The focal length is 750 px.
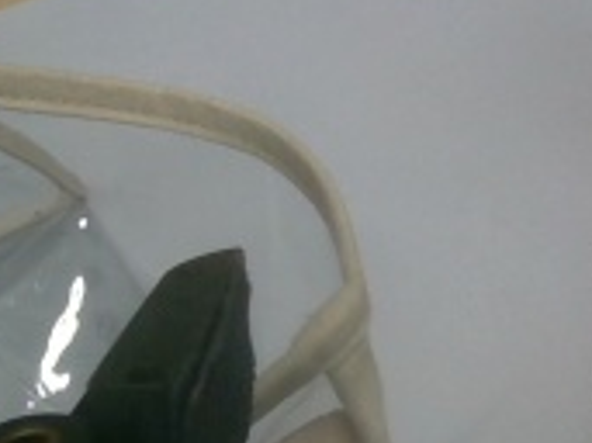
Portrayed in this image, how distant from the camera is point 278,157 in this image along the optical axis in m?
0.175

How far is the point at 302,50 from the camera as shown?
0.433 m

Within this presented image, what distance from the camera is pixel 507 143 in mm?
426

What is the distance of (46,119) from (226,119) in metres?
0.229

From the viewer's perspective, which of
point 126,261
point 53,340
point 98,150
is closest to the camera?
point 53,340

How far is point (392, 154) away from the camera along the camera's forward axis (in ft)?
1.341

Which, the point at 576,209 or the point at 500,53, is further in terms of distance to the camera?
the point at 500,53

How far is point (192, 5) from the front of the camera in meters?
0.434

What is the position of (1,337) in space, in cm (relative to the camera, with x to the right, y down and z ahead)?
(-12.3, 4.9, 32.4)

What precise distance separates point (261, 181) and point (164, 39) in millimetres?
100

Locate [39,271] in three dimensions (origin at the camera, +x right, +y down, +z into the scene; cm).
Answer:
(-11.2, 2.3, 34.1)

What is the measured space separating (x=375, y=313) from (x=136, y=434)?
0.964ft

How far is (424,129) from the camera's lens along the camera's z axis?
1.379 ft

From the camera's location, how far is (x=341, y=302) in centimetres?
13.4

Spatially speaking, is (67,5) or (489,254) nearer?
(489,254)

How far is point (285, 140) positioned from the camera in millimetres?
172

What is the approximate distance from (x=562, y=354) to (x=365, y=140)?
15.3 cm

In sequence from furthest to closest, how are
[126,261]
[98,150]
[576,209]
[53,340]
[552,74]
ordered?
[552,74] → [576,209] → [98,150] → [126,261] → [53,340]

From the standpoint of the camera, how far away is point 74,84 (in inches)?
7.17

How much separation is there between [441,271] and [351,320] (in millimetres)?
252

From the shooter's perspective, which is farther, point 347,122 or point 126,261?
point 347,122

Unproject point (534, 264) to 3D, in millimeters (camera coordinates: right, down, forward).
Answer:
(127, 23, 388)
